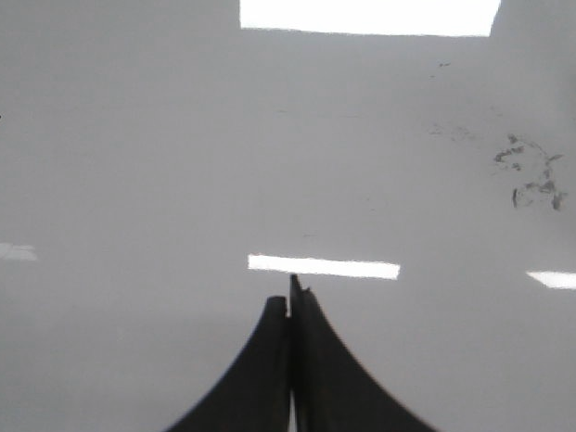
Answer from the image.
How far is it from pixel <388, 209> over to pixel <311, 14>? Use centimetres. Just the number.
17.1
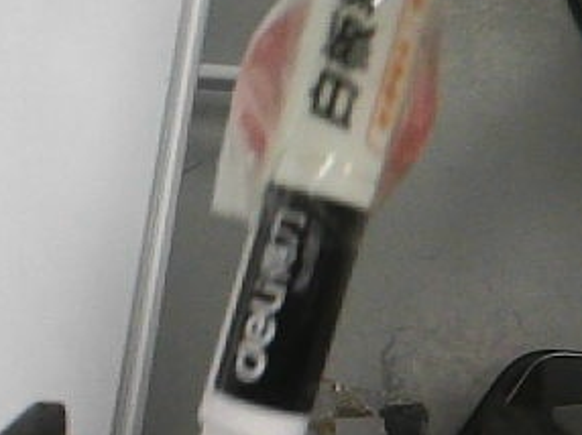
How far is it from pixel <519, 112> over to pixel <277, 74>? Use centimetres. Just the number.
115.8
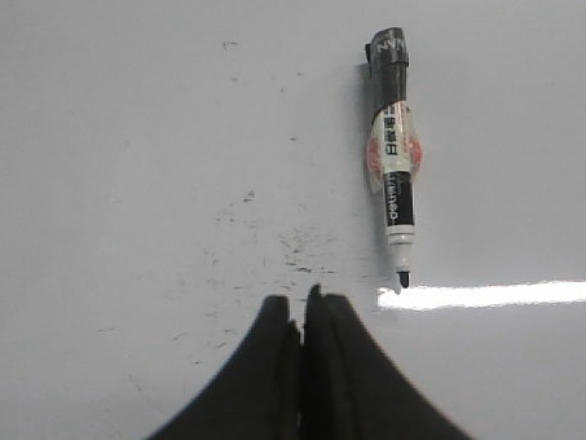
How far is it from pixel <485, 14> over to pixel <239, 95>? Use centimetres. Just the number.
14.7
